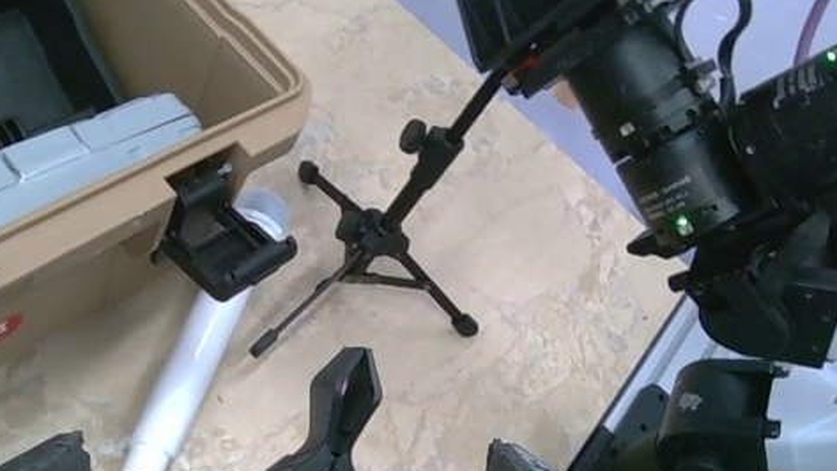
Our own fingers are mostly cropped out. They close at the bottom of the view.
### Left or right: where is the small knob located at (413, 137) relative to the jaws?
right

### how far ahead along the gripper direction is the small knob located at (413, 137)
Give it in inches. Number only.
12.8

